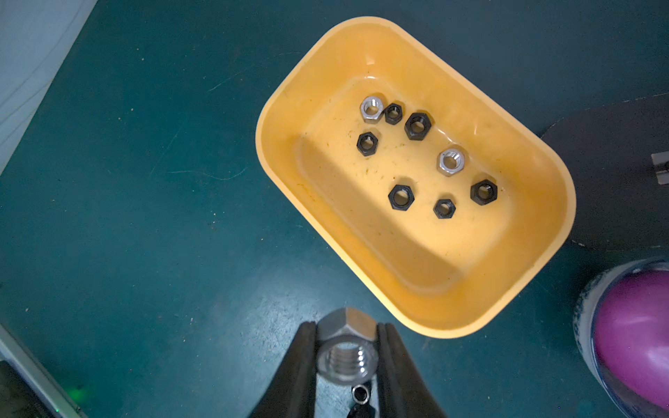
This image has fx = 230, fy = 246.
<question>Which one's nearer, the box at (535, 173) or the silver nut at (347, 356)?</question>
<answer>the silver nut</answer>
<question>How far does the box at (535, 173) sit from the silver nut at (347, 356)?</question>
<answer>8 inches</answer>
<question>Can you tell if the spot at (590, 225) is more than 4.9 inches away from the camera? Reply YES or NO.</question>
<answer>YES</answer>
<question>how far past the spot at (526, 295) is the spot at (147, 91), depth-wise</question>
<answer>4 inches</answer>
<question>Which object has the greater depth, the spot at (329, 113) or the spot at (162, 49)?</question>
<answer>the spot at (162, 49)</answer>
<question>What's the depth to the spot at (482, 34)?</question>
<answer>10 inches</answer>
